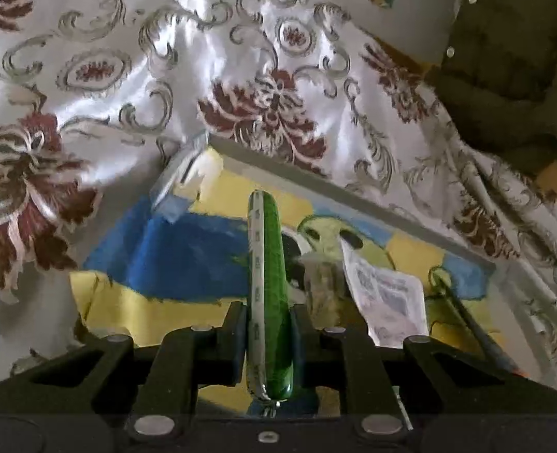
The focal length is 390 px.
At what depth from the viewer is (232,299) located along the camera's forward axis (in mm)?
234

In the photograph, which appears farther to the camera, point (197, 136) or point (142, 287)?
point (197, 136)

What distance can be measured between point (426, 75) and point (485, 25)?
20.8 cm

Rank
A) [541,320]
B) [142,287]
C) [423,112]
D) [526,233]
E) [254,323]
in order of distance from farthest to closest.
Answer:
[423,112] > [526,233] > [541,320] > [142,287] > [254,323]

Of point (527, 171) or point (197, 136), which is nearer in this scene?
point (197, 136)

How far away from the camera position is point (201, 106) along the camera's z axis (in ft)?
1.190

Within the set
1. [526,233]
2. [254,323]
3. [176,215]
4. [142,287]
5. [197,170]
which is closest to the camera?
[254,323]

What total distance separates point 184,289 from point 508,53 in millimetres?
758

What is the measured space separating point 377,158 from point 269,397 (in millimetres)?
416

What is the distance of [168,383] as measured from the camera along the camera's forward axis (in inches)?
2.80

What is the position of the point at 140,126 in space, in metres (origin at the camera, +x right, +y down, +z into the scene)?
(-0.121, -0.087, 0.317)

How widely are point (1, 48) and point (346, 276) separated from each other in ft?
1.136

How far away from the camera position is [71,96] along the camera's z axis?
0.268m

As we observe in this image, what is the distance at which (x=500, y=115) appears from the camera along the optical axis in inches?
25.40

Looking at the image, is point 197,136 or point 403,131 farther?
point 403,131

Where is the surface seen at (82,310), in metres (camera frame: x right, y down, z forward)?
(-0.074, 0.032, 0.131)

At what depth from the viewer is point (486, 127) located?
2.196 feet

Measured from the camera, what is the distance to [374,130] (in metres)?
0.501

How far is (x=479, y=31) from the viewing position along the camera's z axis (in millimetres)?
657

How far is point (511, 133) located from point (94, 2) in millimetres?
717

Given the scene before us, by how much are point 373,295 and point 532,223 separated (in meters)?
0.407

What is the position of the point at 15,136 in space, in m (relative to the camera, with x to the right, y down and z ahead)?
(-0.176, -0.060, 0.212)

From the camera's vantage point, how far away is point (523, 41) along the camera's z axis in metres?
0.592
